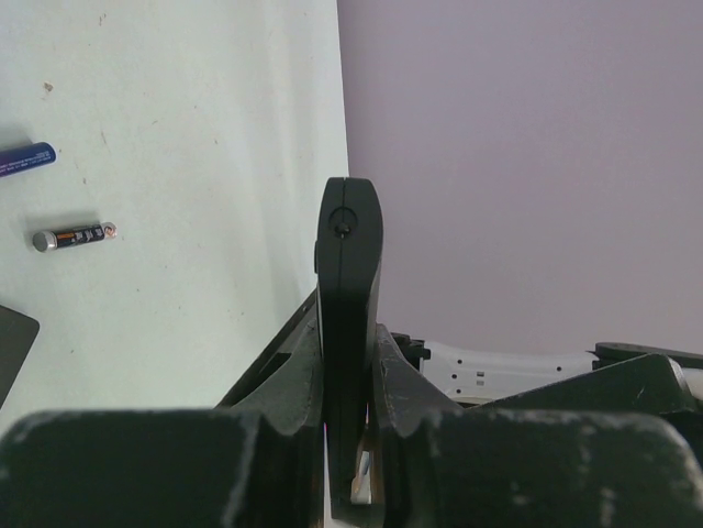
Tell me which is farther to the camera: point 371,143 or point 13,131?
point 371,143

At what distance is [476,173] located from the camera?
2.390 ft

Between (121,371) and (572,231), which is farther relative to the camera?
(572,231)

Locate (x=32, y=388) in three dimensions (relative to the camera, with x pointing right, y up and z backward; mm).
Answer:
(-156, -59, -205)

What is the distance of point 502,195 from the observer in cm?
72.8

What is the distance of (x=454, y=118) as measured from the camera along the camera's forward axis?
2.320 feet

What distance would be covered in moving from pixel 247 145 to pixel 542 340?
656 millimetres

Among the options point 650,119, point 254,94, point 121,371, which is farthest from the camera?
point 650,119

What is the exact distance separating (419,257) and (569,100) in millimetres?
354

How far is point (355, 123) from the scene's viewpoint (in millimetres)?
753

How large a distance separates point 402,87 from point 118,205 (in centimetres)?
57.2

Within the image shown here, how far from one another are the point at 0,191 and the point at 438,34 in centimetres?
65.0

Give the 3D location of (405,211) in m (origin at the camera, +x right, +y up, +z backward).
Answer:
(0.093, 0.102, -0.788)

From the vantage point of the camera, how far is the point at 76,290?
8.90 inches

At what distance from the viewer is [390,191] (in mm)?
783

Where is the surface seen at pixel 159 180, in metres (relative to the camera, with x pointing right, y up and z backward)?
(-0.131, 0.058, -0.285)

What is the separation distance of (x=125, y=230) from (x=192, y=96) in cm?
12.0

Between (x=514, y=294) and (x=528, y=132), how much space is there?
28.4cm

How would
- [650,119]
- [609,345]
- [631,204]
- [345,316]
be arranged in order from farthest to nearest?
[631,204]
[650,119]
[609,345]
[345,316]

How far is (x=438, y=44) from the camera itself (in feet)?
2.208

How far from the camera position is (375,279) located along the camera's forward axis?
0.089m

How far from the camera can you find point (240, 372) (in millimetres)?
399

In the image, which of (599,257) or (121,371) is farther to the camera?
(599,257)
